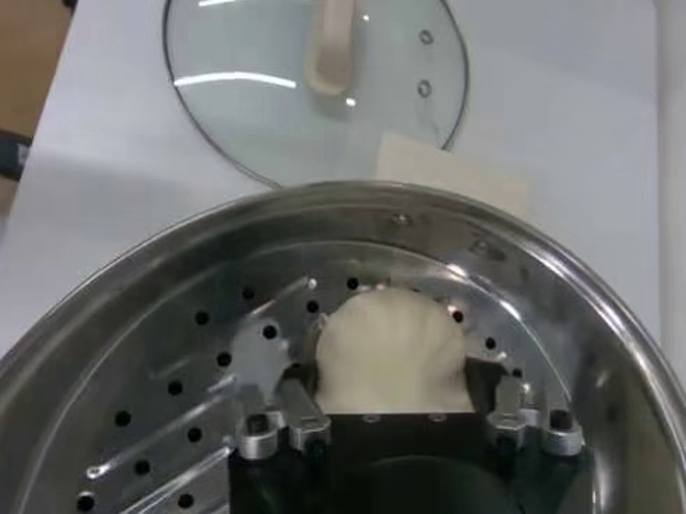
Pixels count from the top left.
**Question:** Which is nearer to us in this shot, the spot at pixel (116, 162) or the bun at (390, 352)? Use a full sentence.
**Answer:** Between the spot at pixel (116, 162) and the bun at (390, 352), the one closer to the camera is the bun at (390, 352).

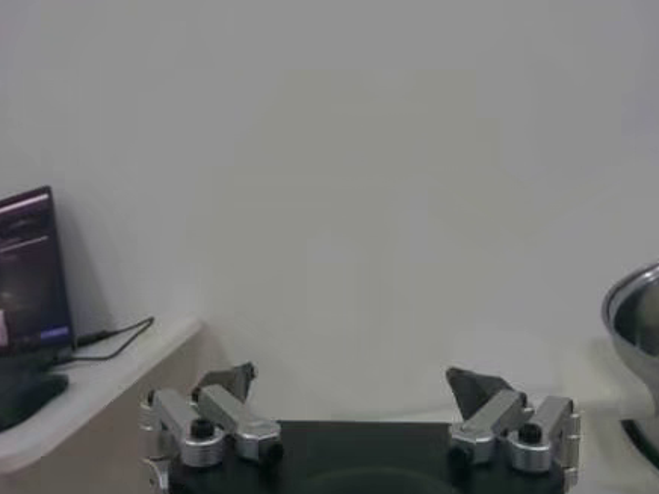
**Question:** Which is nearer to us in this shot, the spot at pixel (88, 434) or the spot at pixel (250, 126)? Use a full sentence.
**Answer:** Between the spot at pixel (88, 434) and the spot at pixel (250, 126), the one closer to the camera is the spot at pixel (250, 126).

